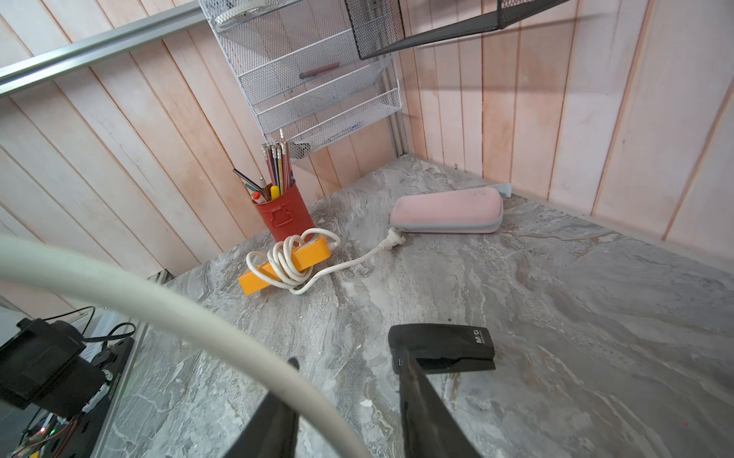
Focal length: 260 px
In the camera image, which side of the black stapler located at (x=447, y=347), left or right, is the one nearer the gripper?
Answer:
Left
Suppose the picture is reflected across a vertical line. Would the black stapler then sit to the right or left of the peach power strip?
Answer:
Left
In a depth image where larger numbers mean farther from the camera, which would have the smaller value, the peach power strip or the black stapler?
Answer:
The black stapler
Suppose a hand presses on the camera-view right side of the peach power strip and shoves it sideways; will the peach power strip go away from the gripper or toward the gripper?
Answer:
Away from the gripper
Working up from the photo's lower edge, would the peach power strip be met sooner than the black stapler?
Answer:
No
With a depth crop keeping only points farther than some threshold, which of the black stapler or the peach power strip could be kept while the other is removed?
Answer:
The peach power strip
